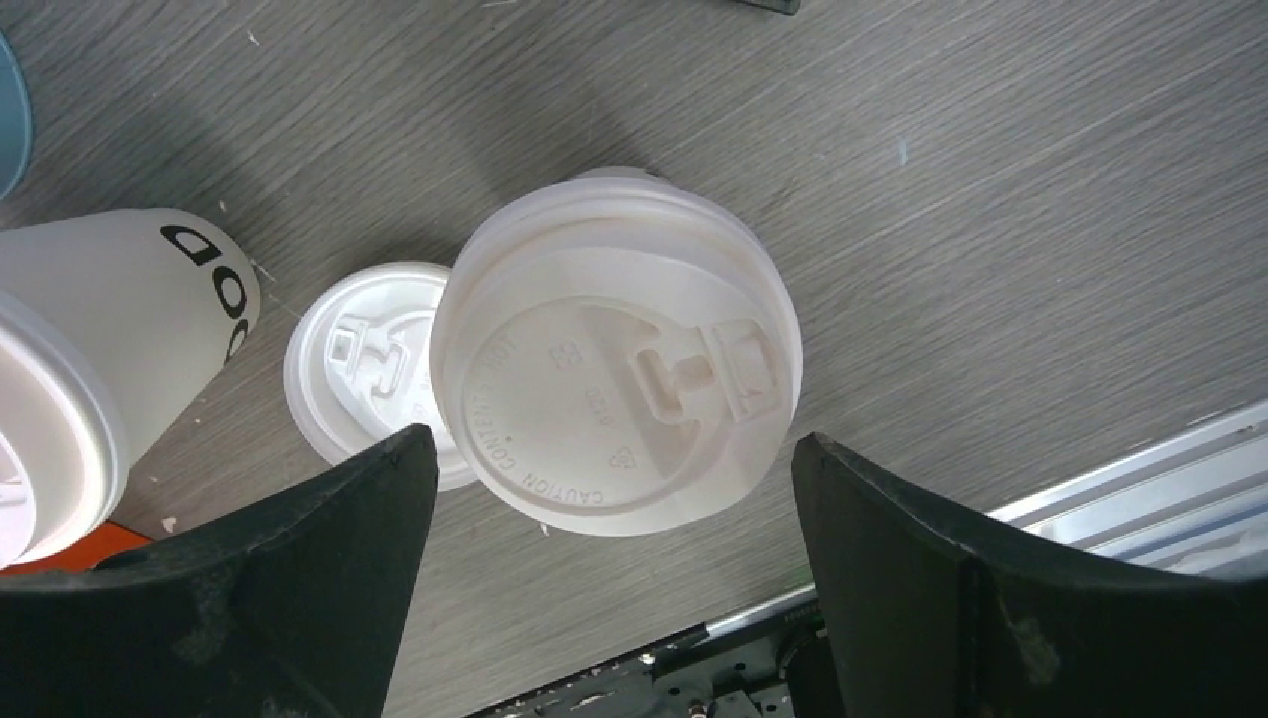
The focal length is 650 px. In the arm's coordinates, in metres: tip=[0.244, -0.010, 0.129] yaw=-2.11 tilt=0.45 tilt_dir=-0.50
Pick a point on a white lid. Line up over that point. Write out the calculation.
White lid: at (618, 344)
Where the gripper would land: (613, 440)
Offset right in the image ≈ 0.002 m
Offset up in the image ≈ 0.026 m
Image right, in the arm's axes = (cos(yaw), sin(yaw)) = (cos(-2.11), sin(-2.11)) = (-0.513, -0.858)
Image up, in the arm's axes = (-sin(yaw), cos(yaw)) = (0.858, -0.513)
Move = offset right × image right + offset up × image up = 0.002 × (-0.513, -0.858) + 0.026 × (0.858, -0.513) = (0.021, -0.015) m
Goal = tip + move = (0.244, -0.010) + (0.021, -0.015) = (0.265, -0.025) m
Length of the move = √(0.021² + (-0.015)²) = 0.026 m
Lined up before moving (within 0.02 m)? 0.026 ≥ 0.02, so no
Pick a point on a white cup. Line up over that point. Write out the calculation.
White cup: at (129, 287)
Where the gripper would land: (613, 440)
Offset right in the image ≈ -0.143 m
Offset up in the image ≈ 0.021 m
Image right, in the arm's axes = (cos(yaw), sin(yaw)) = (cos(-2.11), sin(-2.11)) = (-0.513, -0.858)
Image up, in the arm's axes = (-sin(yaw), cos(yaw)) = (0.858, -0.513)
Move = offset right × image right + offset up × image up = -0.143 × (-0.513, -0.858) + 0.021 × (0.858, -0.513) = (0.091, 0.112) m
Goal = tip + move = (0.244, -0.010) + (0.091, 0.112) = (0.335, 0.102) m
Length of the move = √(0.091² + 0.112²) = 0.144 m
Lined up before moving (within 0.02 m)? 0.144 ≥ 0.02, so no
